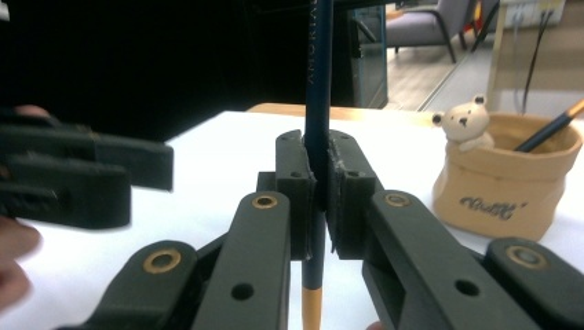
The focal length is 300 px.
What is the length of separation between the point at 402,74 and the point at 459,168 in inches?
118.50

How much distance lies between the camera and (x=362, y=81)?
1643 mm

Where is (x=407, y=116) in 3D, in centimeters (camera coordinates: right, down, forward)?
(19.0, -8.1, 48.7)

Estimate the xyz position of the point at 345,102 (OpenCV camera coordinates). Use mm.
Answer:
(281, -330, 1554)

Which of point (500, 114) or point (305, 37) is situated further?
point (305, 37)

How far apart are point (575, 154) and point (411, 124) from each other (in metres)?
0.278

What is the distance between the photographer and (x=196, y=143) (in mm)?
502

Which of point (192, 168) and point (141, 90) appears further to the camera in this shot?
point (141, 90)

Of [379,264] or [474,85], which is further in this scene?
[474,85]

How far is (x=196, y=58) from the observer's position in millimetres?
1309

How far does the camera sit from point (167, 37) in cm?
118.3

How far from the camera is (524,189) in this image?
0.194 m

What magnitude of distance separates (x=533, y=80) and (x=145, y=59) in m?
1.562

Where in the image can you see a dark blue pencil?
(317, 103)

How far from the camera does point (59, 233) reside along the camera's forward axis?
0.343 m

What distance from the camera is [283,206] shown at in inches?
2.86

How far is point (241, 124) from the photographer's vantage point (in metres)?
0.540

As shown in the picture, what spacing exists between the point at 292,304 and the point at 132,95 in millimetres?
1126
